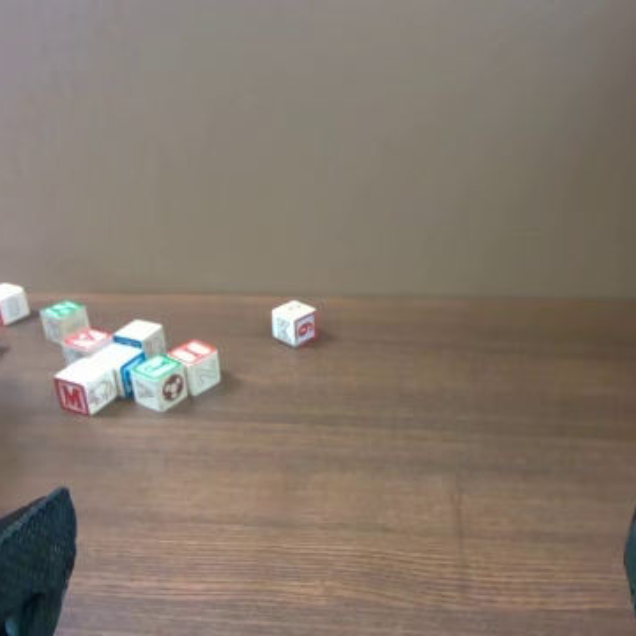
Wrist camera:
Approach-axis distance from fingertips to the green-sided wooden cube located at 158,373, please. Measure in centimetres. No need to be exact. 30 centimetres
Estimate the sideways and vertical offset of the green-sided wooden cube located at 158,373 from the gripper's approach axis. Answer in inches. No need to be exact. left by 6 inches / down by 6 inches
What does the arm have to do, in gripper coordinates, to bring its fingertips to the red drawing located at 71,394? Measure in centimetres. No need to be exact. left by 21 centimetres / down by 16 centimetres / forward by 29 centimetres
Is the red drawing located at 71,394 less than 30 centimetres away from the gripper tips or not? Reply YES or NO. NO
